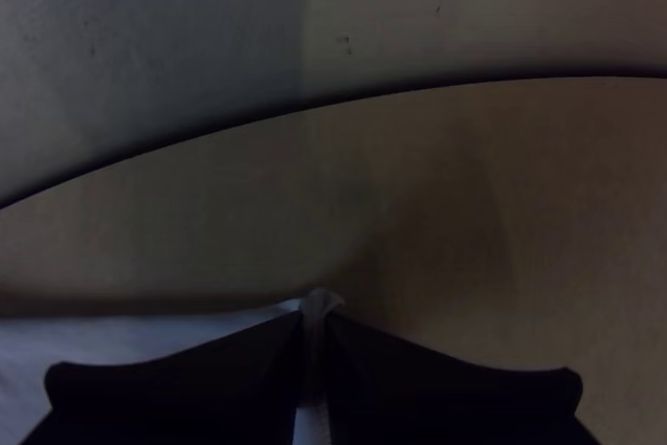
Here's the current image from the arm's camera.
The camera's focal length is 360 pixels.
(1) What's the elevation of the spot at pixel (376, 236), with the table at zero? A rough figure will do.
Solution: It's 0 cm up.
